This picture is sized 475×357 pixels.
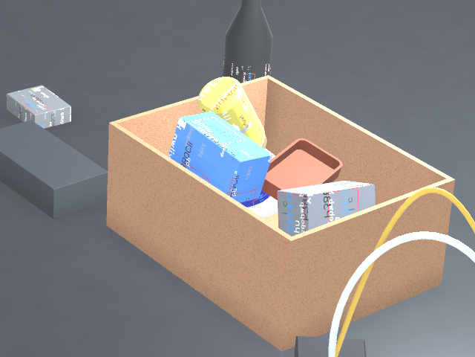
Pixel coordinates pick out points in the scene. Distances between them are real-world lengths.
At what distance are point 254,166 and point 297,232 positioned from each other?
0.362ft

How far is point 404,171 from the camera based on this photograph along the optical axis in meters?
2.434

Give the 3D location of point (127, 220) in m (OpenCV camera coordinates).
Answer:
(-0.160, 0.061, 2.492)

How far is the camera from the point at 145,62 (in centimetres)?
305.5

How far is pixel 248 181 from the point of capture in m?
2.370

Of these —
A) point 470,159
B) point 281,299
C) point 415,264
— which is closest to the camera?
point 281,299

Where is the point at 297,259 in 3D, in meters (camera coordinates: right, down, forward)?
(0.078, 0.105, 2.220)

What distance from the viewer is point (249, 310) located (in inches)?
90.91

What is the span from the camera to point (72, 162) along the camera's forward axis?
2.600 meters

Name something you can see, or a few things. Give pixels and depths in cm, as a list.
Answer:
- tray (300, 167): 246.9 cm

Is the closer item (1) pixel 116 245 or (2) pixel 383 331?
(2) pixel 383 331

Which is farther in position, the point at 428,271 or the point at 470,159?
the point at 470,159

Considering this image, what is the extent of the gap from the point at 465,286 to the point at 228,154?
39.9cm

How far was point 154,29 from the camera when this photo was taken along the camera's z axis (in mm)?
3187

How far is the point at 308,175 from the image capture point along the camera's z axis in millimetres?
2459

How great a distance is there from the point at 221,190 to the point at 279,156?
0.125 metres

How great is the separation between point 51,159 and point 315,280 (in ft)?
1.775

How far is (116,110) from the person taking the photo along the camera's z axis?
9.451 feet
